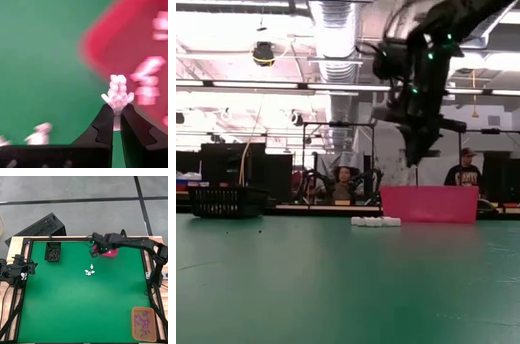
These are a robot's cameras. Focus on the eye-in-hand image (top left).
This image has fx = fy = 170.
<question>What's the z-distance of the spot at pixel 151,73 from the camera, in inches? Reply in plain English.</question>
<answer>Relative to the camera, the spot at pixel 151,73 sits at a depth of 7.8 in.</answer>
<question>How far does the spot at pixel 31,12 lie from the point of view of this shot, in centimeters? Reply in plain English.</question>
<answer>Measured from the camera, the spot at pixel 31,12 is 24.2 cm away.</answer>
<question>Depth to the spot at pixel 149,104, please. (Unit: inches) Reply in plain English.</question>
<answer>The spot at pixel 149,104 has a depth from the camera of 7.8 in.</answer>
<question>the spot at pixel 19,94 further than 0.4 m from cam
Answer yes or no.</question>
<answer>no</answer>
